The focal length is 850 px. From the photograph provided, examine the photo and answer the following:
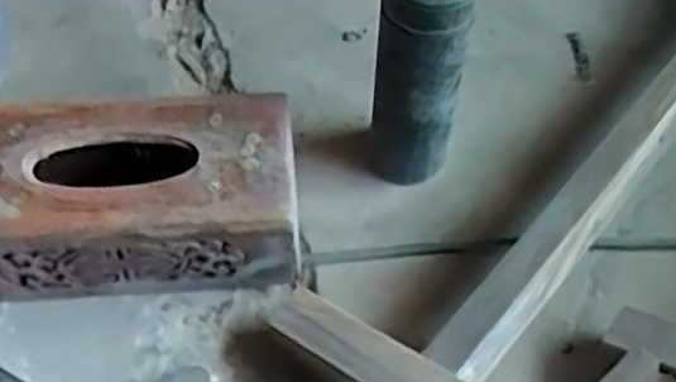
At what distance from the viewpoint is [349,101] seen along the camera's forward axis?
805mm

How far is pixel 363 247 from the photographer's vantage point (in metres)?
0.724

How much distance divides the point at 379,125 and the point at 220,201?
16.8cm

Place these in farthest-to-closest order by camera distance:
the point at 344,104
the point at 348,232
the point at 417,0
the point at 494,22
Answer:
the point at 494,22 > the point at 344,104 > the point at 348,232 > the point at 417,0

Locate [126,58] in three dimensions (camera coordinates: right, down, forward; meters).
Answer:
(-0.206, -0.129, 0.837)

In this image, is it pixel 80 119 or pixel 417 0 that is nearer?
pixel 417 0

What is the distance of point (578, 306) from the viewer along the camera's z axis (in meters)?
0.706

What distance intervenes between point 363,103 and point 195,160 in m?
0.208

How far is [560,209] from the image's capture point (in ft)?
2.229

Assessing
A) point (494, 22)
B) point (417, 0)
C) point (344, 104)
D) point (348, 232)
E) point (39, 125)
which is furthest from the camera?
point (494, 22)

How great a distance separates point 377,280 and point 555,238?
15.3 cm

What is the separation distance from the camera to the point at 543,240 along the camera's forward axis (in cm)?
64.4

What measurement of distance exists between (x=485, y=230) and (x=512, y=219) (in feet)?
0.080

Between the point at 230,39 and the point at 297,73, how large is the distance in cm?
8.1

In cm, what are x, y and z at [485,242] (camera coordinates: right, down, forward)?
(12.4, 4.3, 71.4)

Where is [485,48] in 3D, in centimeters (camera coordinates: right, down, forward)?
(15.4, -14.8, 87.9)

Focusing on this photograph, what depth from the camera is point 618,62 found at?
85.3 centimetres

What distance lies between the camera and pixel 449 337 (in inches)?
23.41

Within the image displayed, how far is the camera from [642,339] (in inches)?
24.55

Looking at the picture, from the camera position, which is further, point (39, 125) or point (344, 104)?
point (344, 104)

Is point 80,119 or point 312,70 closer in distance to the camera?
point 80,119

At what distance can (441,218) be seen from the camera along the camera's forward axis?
74.3 cm

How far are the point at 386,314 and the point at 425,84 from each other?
186mm
